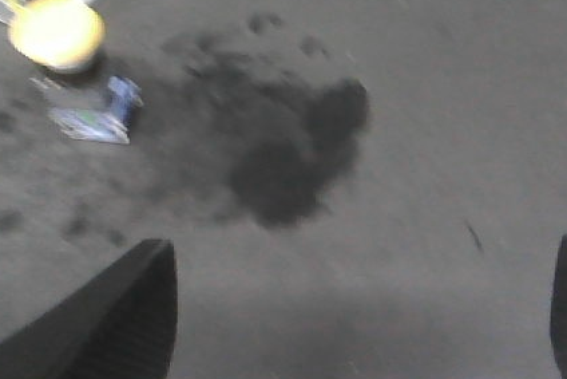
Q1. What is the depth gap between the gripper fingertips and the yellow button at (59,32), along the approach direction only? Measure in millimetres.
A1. The yellow button at (59,32): 216 millimetres.

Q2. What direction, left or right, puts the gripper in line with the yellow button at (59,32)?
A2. Confirmed: left.

